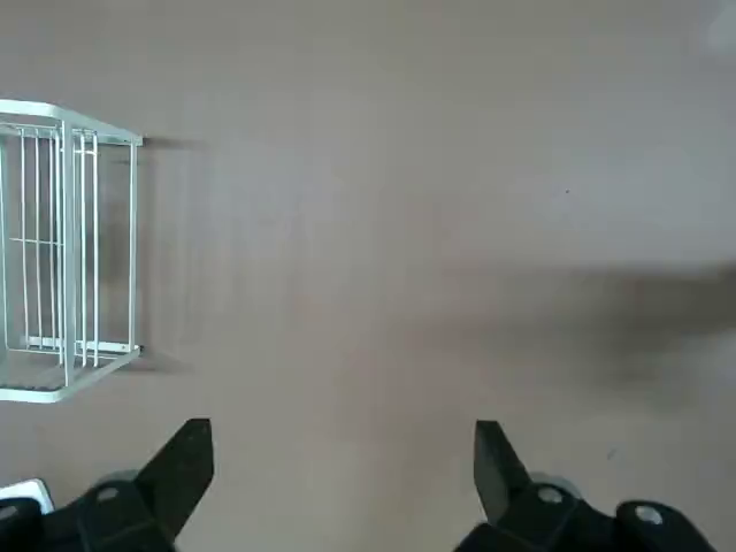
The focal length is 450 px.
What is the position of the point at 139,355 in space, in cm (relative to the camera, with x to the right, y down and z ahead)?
(-34.1, 10.9, 65.8)

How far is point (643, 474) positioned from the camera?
666 mm

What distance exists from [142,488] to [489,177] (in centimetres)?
58.8

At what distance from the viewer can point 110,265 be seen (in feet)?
2.10

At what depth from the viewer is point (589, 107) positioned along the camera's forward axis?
60.1cm

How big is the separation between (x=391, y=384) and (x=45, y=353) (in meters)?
0.52

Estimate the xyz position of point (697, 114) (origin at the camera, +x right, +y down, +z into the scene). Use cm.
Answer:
(44.4, -22.8, 59.9)

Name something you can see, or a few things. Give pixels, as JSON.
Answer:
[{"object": "wire rack", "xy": [66, 253]}]

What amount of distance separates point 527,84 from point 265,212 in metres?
0.40

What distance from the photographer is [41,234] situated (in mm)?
633

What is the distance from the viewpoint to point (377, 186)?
62.1 cm

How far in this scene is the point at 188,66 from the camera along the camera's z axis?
0.60m

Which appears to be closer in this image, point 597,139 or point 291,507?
point 597,139

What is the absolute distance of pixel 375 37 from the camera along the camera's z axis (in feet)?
1.95

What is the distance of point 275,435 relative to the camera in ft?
2.20

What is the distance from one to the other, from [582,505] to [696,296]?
0.68m

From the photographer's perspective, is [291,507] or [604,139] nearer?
[604,139]

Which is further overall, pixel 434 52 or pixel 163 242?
pixel 163 242
